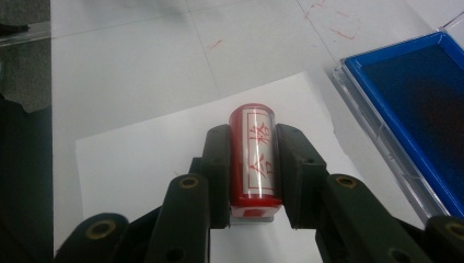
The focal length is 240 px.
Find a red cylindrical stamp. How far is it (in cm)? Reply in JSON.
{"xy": [255, 185], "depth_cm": 8.4}
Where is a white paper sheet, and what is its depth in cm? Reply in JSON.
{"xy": [132, 157], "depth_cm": 13.9}
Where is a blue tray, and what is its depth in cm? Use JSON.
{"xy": [408, 73], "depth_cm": 15.6}
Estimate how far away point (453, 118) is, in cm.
14.2
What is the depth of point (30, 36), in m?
1.14
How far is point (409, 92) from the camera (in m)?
0.15
